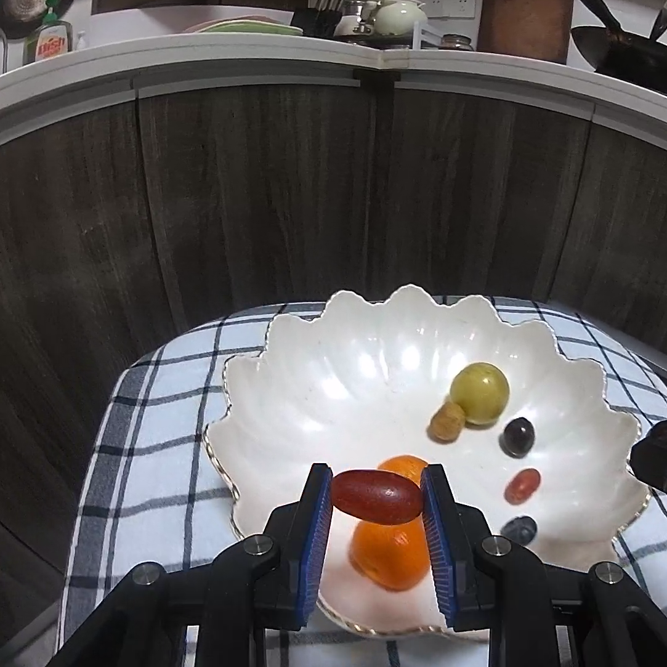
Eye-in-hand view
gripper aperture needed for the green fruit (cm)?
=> 4.1 cm
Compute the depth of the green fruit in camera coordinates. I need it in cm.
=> 27.3 cm
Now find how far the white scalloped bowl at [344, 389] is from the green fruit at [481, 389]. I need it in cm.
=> 10.8 cm
